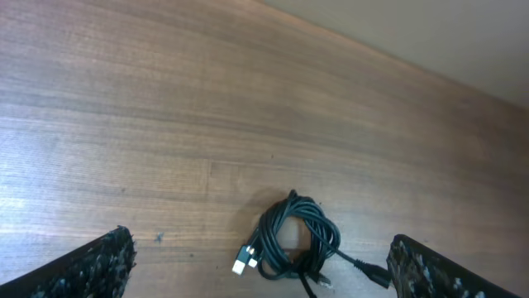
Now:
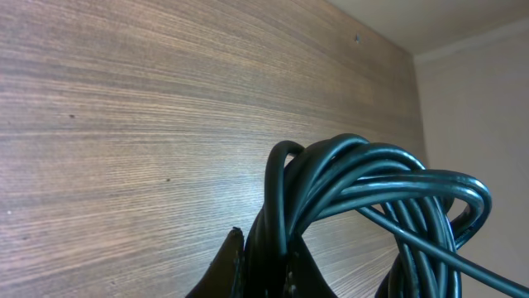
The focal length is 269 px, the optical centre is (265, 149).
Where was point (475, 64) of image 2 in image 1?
out of view
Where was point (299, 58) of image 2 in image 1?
[412, 119]
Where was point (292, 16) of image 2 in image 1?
[406, 87]
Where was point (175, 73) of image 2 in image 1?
[326, 129]
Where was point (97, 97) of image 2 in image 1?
[285, 142]
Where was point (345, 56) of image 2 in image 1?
[455, 117]
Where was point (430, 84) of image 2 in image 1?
out of view
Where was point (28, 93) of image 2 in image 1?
[256, 138]
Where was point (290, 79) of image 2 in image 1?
[405, 135]
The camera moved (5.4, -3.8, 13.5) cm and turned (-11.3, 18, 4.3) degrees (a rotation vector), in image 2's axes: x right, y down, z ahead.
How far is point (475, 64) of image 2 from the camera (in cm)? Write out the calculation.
Match in image 1: out of view, so can't triangulate
Depth: about 71.8 cm
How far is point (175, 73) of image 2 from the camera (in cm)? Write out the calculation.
Match in image 1: (326, 129)
Lens distortion: small
Without the rotation = (326, 129) rotated by (11.3, -18, -4.3) degrees = (237, 73)
Shift in x = 237 - 175 = 62 px
Pixels from centre = 237 - 265 = -28 px
Depth = (focal length * move right - pixels from centre * move ahead) / shift = (269 * 5.4 - (-28) * 13.5) / 62 = (1452.6 - (-378)) / 62 = 1830.6 / 62 = 29.5 cm
